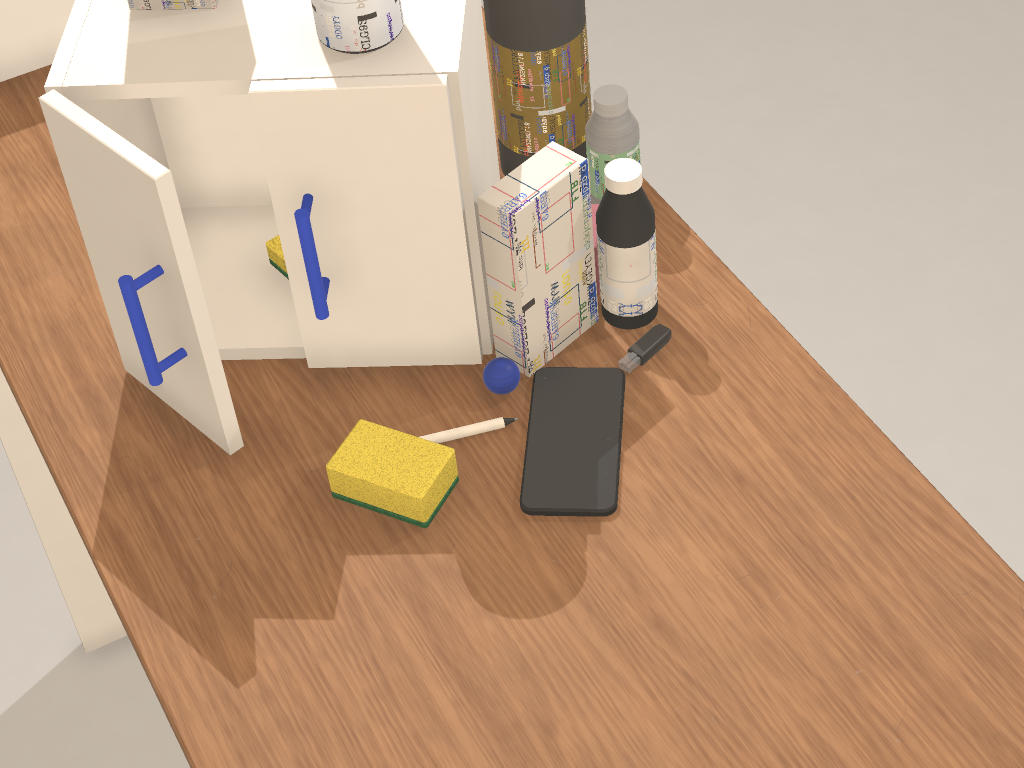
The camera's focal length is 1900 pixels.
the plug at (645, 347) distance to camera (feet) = 5
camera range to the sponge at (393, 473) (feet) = 5
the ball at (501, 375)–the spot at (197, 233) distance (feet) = 1
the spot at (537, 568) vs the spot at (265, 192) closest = spot at (537, 568)
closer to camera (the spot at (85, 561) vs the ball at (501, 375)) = ball at (501, 375)
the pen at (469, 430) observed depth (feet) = 5
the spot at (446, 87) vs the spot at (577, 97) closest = spot at (446, 87)
